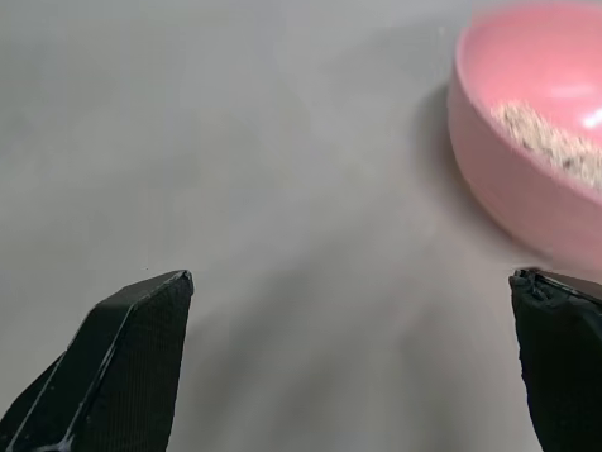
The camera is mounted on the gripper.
(1) For the spot at x=239, y=376 and the spot at x=324, y=175, which is farther from the camera?
Options: the spot at x=324, y=175 | the spot at x=239, y=376
Solution: the spot at x=324, y=175
(2) For the spot at x=163, y=346 and the spot at x=173, y=236, which is farther from the camera?
Options: the spot at x=163, y=346 | the spot at x=173, y=236
Solution: the spot at x=173, y=236
(3) For the spot at x=569, y=239 and the spot at x=447, y=199, which is farther from the camera?
Options: the spot at x=569, y=239 | the spot at x=447, y=199
Solution: the spot at x=447, y=199
